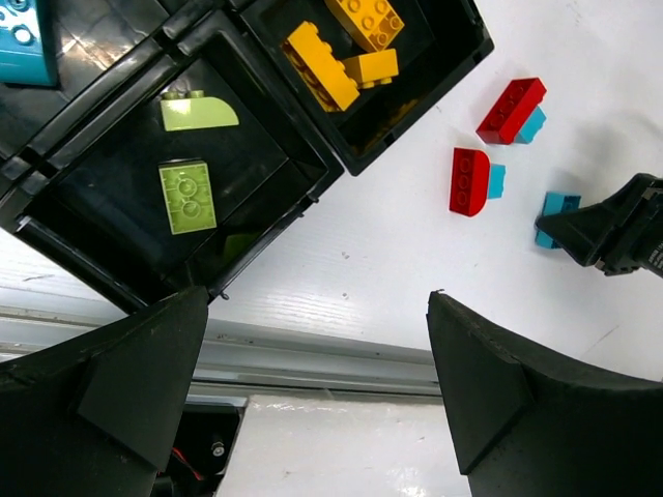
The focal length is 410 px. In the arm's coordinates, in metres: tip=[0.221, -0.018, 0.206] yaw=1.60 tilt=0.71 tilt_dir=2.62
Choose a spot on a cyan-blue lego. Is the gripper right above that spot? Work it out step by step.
Cyan-blue lego: pixel (26, 30)
Spot straight below the gripper: (222, 207)
Offset right in the picture ≈ -0.103 m
Offset up in the picture ≈ 0.110 m
Picture right, in the arm's axes = (cos(yaw), sin(yaw)) = (cos(1.60), sin(1.60)) = (-0.029, 1.000)
Picture up, in the arm's axes = (-sin(yaw), cos(yaw)) = (-1.000, -0.029)
Move = offset right · picture right + offset up · picture up = -0.103 · (-0.029, 1.000) + 0.110 · (-1.000, -0.029) = (-0.107, -0.106) m
New position = tip + move = (0.221, -0.018) + (-0.107, -0.106) = (0.114, -0.124) m
Distance to move = √((-0.107)² + (-0.106)²) = 0.151 m
Lined up (within 0.02 m)? 0.151 ≥ 0.02, so no
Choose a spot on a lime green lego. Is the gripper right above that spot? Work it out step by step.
Lime green lego: pixel (184, 180)
Spot straight below the gripper: (222, 207)
Offset right in the picture ≈ -0.029 m
Offset up in the picture ≈ 0.025 m
Picture right, in the arm's axes = (cos(yaw), sin(yaw)) = (cos(1.60), sin(1.60)) = (-0.029, 1.000)
Picture up, in the arm's axes = (-sin(yaw), cos(yaw)) = (-1.000, -0.029)
Move = offset right · picture right + offset up · picture up = -0.029 · (-0.029, 1.000) + 0.025 · (-1.000, -0.029) = (-0.024, -0.030) m
New position = tip + move = (0.221, -0.018) + (-0.024, -0.030) = (0.197, -0.048) m
Distance to move = √((-0.024)² + (-0.030)²) = 0.038 m
Lined up (within 0.02 m)? 0.038 ≥ 0.02, so no
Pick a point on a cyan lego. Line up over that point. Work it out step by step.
Cyan lego: pixel (532, 126)
Spot straight below the gripper: (222, 207)
Offset right in the picture ≈ 0.291 m
Offset up in the picture ≈ 0.063 m
Picture right, in the arm's axes = (cos(yaw), sin(yaw)) = (cos(1.60), sin(1.60)) = (-0.029, 1.000)
Picture up, in the arm's axes = (-sin(yaw), cos(yaw)) = (-1.000, -0.029)
Move = offset right · picture right + offset up · picture up = 0.291 · (-0.029, 1.000) + 0.063 · (-1.000, -0.029) = (-0.071, 0.289) m
New position = tip + move = (0.221, -0.018) + (-0.071, 0.289) = (0.150, 0.271) m
Distance to move = √((-0.071)² + 0.289²) = 0.298 m
Lined up before the move (within 0.02 m)? 0.298 ≥ 0.02, so no
